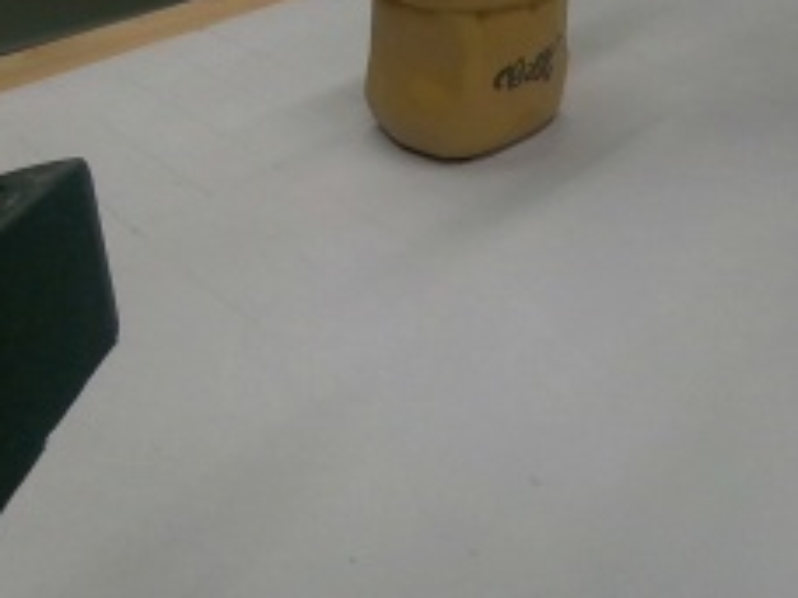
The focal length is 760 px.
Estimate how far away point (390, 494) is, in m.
0.178
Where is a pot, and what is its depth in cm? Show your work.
Pixel: (470, 40)
Edges: (372, 26), (564, 37)
Size in the image = sqrt((564 - 372)^2 + (37 - 26)^2) = 192 px
Actual size: about 7.4 cm
Depth = focal length * actual size / size in the image = 760 * 7.4 / 192 = 29.3 cm
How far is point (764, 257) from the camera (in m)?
0.250
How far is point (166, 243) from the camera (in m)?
0.260
